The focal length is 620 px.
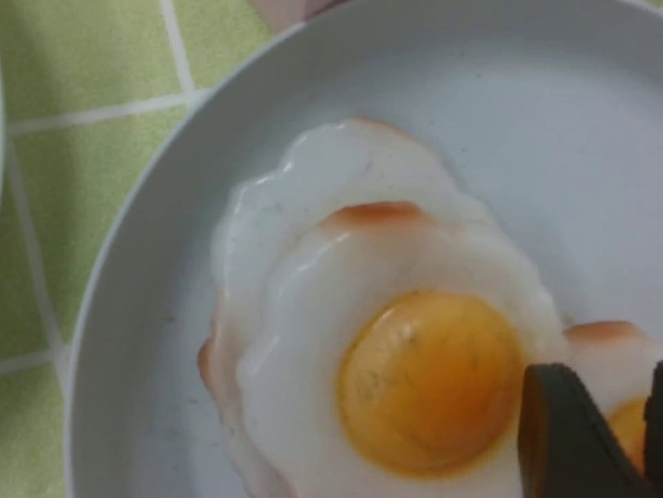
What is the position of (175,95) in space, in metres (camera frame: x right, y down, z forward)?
(-0.037, -0.037, 0.154)

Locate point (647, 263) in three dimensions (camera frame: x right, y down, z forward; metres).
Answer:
(0.086, 0.004, 0.167)

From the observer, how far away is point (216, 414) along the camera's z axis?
0.467ft

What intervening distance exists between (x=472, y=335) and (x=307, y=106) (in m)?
0.067

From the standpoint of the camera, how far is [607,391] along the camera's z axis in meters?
0.152

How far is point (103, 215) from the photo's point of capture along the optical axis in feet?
0.485

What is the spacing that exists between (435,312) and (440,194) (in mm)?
36

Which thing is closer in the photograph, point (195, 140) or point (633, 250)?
point (195, 140)

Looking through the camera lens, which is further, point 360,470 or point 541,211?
point 541,211

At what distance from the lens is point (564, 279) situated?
162mm

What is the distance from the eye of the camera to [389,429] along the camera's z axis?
5.17 inches

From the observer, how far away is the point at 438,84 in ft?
0.530

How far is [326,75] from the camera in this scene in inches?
6.05

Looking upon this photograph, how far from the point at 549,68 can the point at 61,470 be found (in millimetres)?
154

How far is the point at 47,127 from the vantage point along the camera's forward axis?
0.484 feet

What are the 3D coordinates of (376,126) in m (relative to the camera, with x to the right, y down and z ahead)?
(0.011, -0.030, 0.155)

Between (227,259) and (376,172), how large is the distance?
4.1cm

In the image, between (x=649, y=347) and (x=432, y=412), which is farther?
(x=649, y=347)

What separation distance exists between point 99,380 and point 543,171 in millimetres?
119

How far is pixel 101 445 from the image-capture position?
0.131m

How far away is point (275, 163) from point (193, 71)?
31mm
